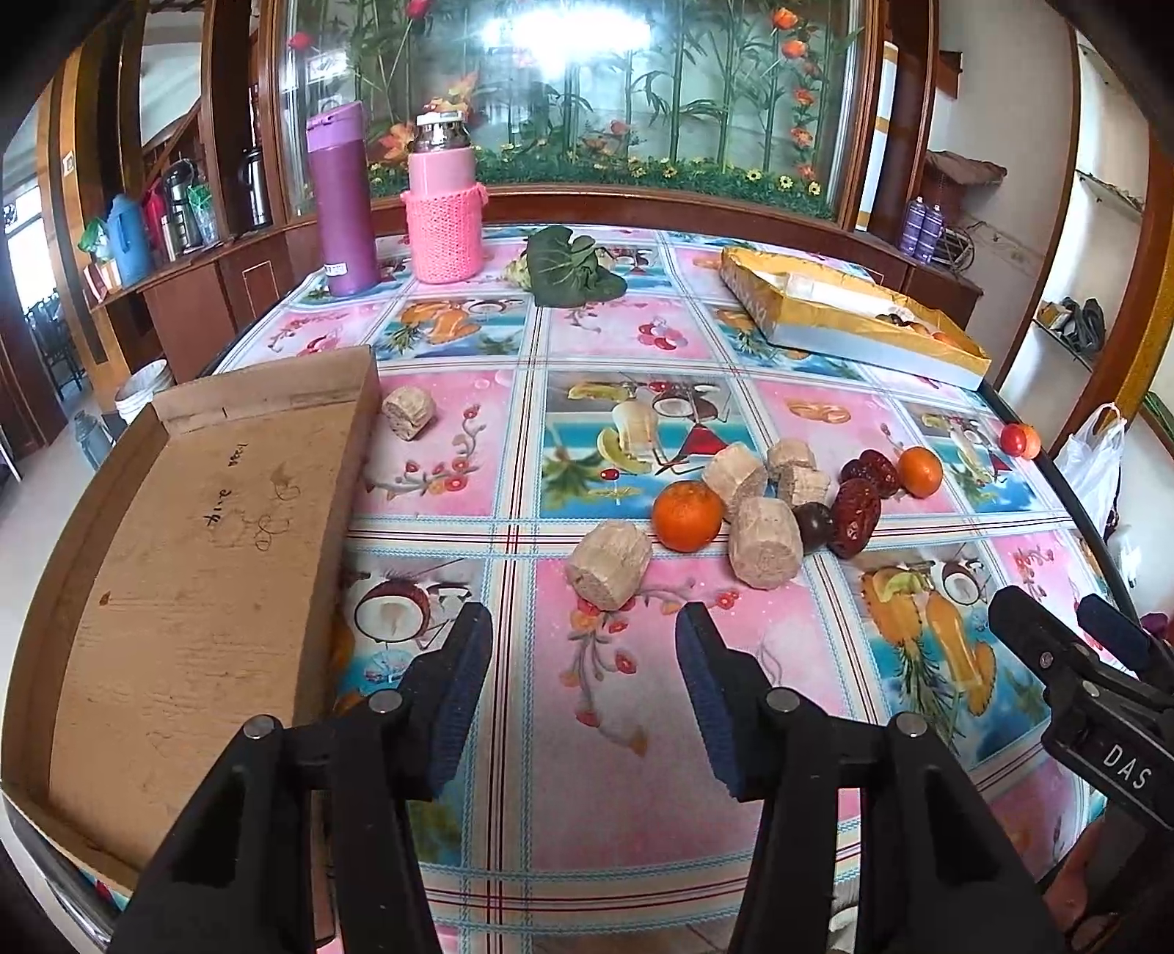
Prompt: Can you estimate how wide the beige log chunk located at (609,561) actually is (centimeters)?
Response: I'd estimate 2.7cm.

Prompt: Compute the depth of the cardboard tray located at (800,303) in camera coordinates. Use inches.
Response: It's roughly 12.3in from the lens.

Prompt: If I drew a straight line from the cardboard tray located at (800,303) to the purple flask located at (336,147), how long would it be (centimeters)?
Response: roughly 46.2cm

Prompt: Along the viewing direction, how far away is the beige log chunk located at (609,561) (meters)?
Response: About 0.164m from the camera.

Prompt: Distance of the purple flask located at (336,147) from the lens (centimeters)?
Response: Somewhere near 29.5cm.

